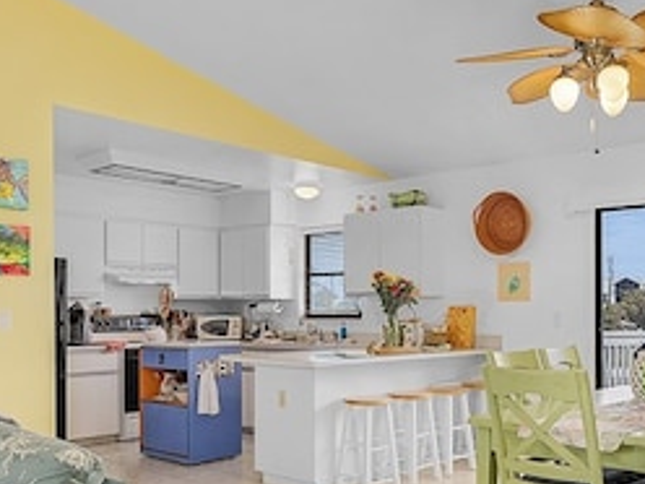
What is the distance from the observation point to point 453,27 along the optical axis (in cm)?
421

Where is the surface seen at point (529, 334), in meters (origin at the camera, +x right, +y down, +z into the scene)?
(1.62, 0.72, 5.73)

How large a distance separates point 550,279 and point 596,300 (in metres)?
0.41

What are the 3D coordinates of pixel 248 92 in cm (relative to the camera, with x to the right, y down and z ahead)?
(-48, -101, 557)

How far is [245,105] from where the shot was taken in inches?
226

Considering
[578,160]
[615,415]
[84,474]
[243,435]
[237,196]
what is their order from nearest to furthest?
[84,474]
[615,415]
[578,160]
[243,435]
[237,196]

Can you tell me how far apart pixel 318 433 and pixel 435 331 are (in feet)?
5.73

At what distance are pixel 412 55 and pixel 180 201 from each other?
3.97 meters

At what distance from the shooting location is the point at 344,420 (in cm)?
488

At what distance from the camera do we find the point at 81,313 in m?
7.01

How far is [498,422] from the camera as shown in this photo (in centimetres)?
253

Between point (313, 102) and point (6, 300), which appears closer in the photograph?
point (6, 300)

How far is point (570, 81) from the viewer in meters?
2.93

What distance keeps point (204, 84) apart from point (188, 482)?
271 cm

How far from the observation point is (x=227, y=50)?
5.03 meters

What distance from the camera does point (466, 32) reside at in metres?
4.22

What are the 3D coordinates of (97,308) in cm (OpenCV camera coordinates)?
(-203, 65, 741)

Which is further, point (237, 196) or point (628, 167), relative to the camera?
point (237, 196)

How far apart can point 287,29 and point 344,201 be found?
2997 mm

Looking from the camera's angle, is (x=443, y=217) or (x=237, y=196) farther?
(x=237, y=196)

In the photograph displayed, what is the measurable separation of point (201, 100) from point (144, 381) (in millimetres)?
2405

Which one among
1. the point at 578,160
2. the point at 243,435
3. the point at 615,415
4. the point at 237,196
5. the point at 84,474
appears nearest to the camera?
the point at 84,474

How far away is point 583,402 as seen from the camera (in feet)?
7.27
